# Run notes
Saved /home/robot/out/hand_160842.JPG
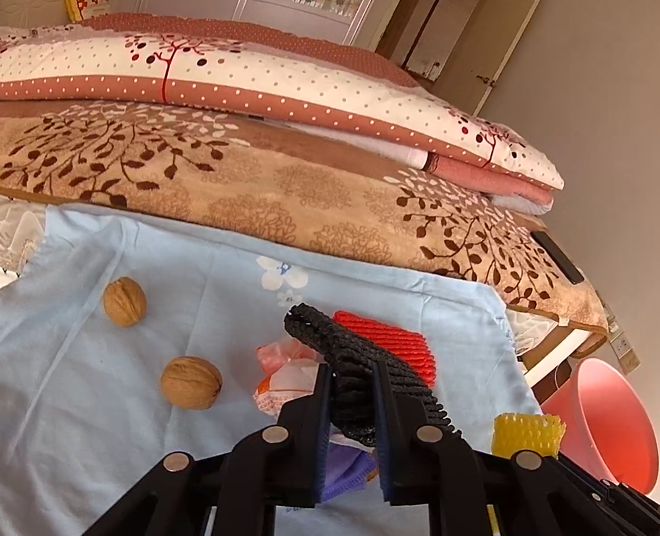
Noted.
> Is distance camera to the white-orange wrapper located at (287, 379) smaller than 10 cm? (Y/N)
N
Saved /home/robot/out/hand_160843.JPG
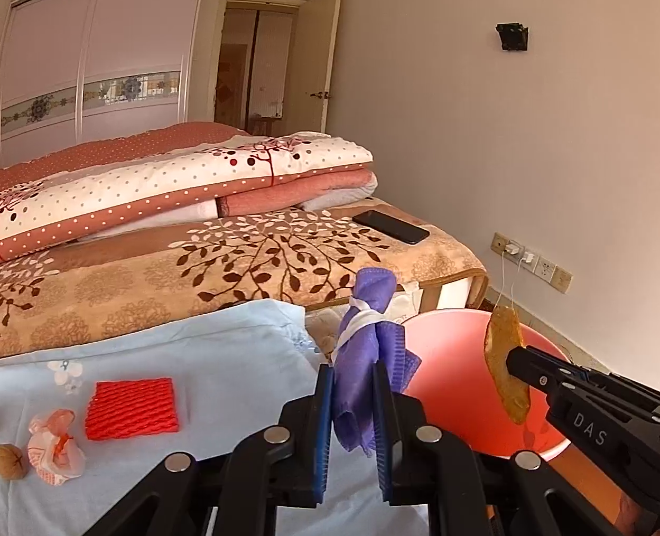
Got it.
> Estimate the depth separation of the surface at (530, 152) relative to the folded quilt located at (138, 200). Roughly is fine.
60 cm
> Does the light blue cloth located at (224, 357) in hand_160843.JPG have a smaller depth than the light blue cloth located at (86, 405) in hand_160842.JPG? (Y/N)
N
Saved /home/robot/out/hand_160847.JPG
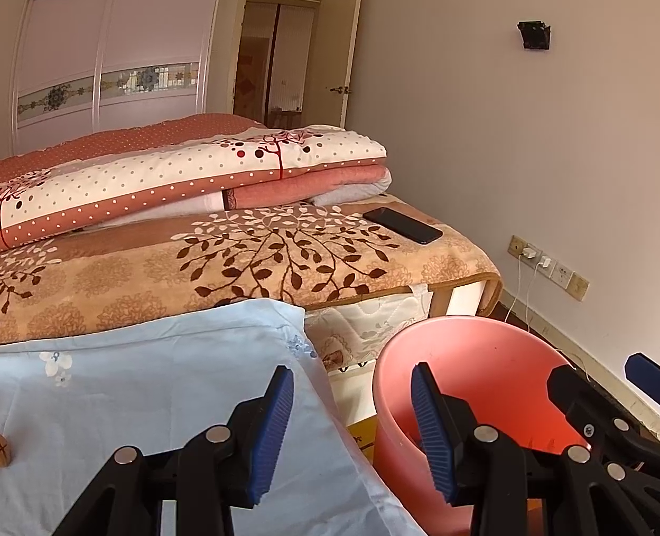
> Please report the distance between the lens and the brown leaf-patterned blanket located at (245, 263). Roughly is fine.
46 cm
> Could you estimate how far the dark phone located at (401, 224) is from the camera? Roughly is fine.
62 cm
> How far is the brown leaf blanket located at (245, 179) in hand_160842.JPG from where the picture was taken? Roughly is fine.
39 cm
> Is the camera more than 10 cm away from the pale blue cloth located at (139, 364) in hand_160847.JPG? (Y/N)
Y
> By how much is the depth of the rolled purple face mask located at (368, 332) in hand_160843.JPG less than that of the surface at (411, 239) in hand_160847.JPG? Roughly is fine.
45 cm
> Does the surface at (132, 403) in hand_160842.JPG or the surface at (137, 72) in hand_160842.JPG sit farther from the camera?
the surface at (137, 72) in hand_160842.JPG
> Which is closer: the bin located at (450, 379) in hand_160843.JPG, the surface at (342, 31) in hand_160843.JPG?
the bin located at (450, 379) in hand_160843.JPG
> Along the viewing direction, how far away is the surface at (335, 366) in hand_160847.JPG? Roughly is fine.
55 cm
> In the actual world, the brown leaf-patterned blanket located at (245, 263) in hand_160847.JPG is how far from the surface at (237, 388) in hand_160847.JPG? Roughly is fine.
22 cm
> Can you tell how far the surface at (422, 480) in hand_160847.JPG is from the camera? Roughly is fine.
20 cm
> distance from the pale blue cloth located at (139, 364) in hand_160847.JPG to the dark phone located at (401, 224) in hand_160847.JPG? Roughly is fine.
51 cm
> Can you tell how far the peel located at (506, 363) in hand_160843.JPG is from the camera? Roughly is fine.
18 cm
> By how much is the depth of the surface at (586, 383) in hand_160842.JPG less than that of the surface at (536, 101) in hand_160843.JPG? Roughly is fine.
68 cm
